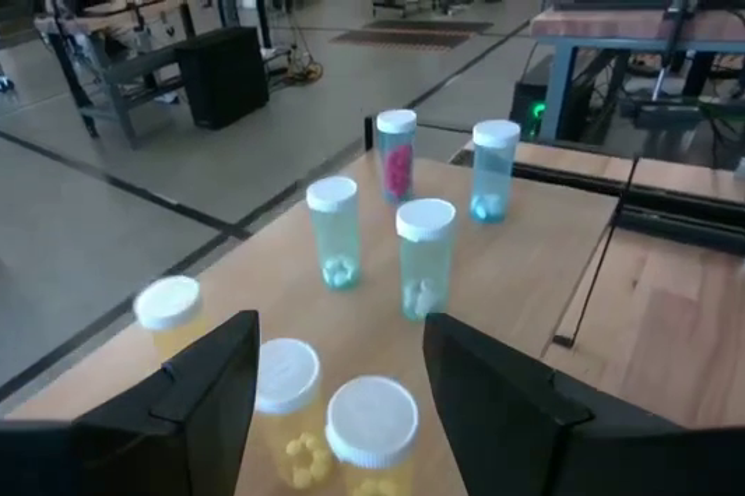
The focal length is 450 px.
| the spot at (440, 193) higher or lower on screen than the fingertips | Higher. |
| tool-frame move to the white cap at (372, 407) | Right: 0.8 centimeters, down: 3.1 centimeters and forward: 1.2 centimeters. |
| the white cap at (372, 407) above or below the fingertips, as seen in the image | Below. |
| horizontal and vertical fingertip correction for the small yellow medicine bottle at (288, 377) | Left: 1.7 centimeters and down: 3.1 centimeters. |
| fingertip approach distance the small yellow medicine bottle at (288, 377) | 2.7 centimeters. |
